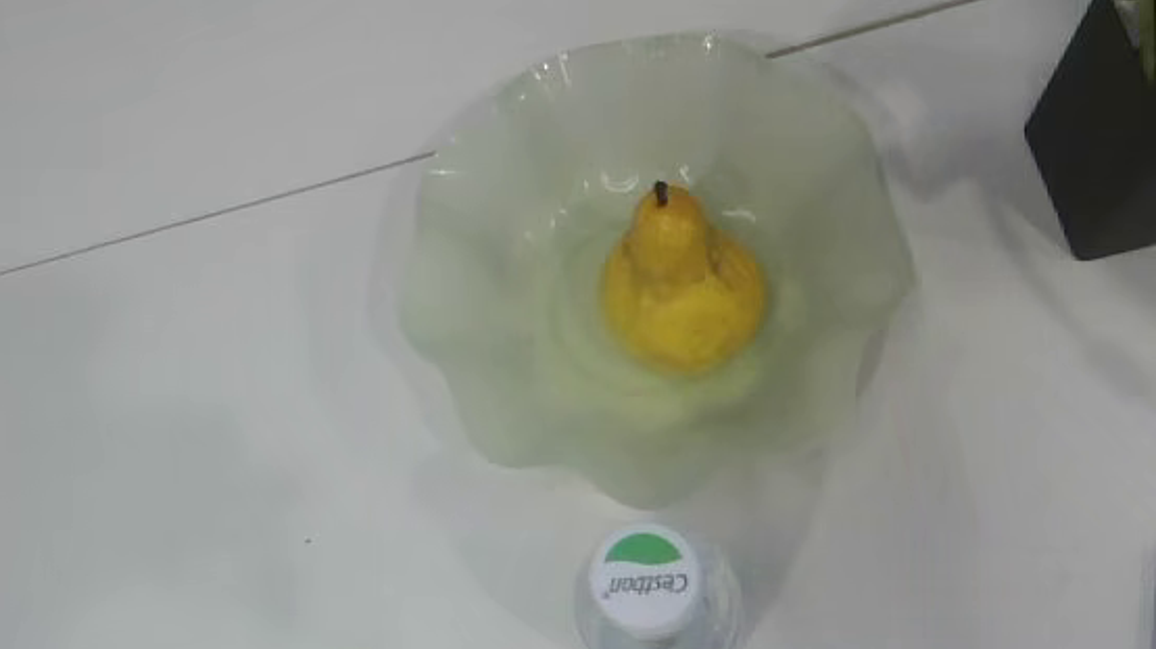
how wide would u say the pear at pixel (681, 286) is About 74 mm, judging by the image.
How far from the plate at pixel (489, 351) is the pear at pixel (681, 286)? Just about 97 mm.
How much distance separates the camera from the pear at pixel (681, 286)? The camera is 425 mm from the pear at pixel (681, 286).
